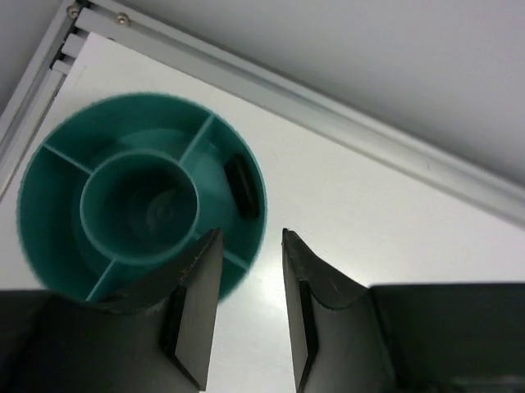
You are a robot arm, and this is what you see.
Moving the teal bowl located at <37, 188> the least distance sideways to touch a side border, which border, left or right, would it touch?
Left
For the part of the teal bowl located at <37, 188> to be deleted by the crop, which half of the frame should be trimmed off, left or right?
Left
